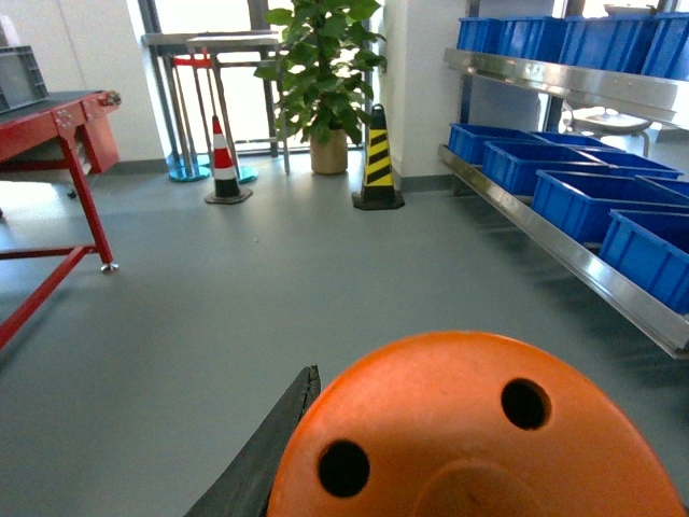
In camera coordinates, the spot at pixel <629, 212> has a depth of 1459 mm.
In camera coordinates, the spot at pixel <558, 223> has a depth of 1720 mm.
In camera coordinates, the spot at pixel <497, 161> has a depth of 2161 mm.
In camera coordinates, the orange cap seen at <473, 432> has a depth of 75 mm.
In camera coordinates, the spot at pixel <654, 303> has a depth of 1238 mm.
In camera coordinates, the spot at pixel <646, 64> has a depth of 1217 mm.
